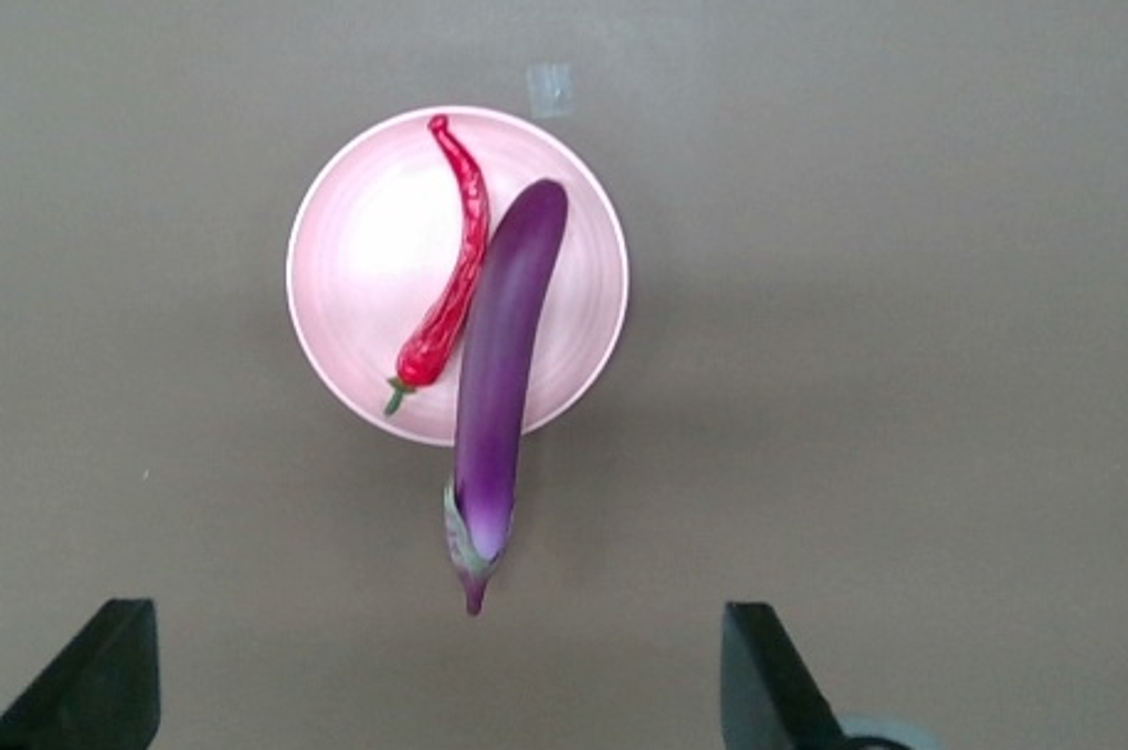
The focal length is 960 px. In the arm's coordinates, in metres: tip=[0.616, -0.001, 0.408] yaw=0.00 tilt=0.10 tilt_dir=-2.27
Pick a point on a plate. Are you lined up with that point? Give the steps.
Plate: pixel (351, 238)
Going straight down, the gripper lands at: (527, 268)
Offset right in the image: about -0.106 m
Offset up in the image: about 0.012 m
Image right, in the arm's axes = (cos(yaw), sin(yaw)) = (cos(0.00), sin(0.00)) = (1.000, 0.000)
Image up, in the arm's axes = (-sin(yaw), cos(yaw)) = (0.000, 1.000)
Move = offset right * image right + offset up * image up = -0.106 * (1.000, 0.000) + 0.012 * (0.000, 1.000) = (-0.106, 0.012) m
New position = tip + move = (0.616, -0.001) + (-0.106, 0.012) = (0.510, 0.011) m
Distance to move = sqrt((-0.106)^2 + 0.012^2) = 0.107 m
Lined up (within 0.02 m)? 0.107 >= 0.02, so no
